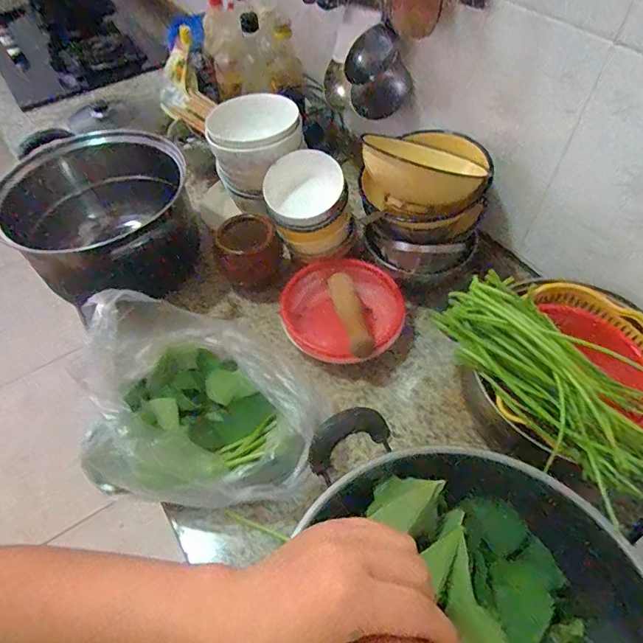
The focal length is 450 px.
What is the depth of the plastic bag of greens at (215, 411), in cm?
54.7
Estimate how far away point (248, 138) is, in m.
0.649
